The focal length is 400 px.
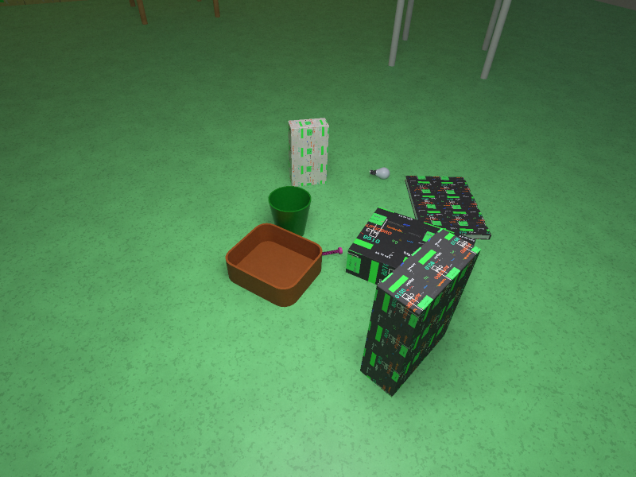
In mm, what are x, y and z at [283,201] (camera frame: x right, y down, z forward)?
(-77, -82, 886)

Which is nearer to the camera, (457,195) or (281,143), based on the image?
(457,195)

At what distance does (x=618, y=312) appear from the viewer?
0.76m

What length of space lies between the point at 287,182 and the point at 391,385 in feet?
1.98

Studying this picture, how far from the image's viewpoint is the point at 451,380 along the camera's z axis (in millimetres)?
647

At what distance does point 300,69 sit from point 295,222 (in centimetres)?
103.8

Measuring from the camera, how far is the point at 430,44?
1.92 meters

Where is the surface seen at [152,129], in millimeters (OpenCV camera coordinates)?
(-510, -334, 1228)

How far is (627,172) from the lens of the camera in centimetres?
112.8

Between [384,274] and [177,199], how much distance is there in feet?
1.77

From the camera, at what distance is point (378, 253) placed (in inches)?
30.11

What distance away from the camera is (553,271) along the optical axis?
0.83 m

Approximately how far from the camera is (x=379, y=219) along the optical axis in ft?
2.76

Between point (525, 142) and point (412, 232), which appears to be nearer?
point (412, 232)

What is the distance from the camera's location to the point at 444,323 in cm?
64.1

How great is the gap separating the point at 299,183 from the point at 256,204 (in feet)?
0.42

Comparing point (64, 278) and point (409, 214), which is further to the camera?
point (409, 214)
